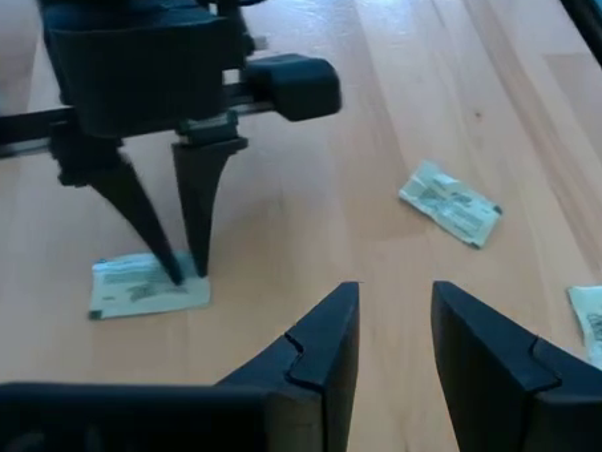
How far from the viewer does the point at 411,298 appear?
0.768 feet

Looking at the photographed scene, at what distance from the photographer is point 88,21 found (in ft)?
0.471

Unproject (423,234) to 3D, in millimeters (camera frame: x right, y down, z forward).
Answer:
(74, 5, 252)

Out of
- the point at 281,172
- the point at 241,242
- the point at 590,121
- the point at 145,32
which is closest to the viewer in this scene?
the point at 145,32

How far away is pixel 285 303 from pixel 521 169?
0.180m

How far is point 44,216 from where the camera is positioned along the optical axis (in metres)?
0.256

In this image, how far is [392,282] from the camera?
0.782ft

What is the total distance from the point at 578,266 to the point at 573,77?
0.164 meters

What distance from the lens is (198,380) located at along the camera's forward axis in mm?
214

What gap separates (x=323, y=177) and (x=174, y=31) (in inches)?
5.62

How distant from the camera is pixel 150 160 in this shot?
27.5 centimetres

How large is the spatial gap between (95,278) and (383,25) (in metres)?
0.273

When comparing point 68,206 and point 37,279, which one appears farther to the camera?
point 68,206

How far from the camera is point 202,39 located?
14.7cm

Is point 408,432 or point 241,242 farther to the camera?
point 241,242

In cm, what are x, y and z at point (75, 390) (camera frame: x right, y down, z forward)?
(-1.9, 1.4, 3.8)

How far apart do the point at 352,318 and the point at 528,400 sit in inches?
1.51

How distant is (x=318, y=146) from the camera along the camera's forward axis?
0.281 m

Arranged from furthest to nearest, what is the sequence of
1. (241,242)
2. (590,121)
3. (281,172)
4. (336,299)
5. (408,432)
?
(590,121) > (281,172) > (241,242) > (408,432) > (336,299)

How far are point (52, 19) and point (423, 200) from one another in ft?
0.658

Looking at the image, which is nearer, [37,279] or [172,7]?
[172,7]

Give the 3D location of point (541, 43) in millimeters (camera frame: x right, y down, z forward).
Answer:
(197, -150, 333)

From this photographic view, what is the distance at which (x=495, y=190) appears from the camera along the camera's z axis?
0.267 meters
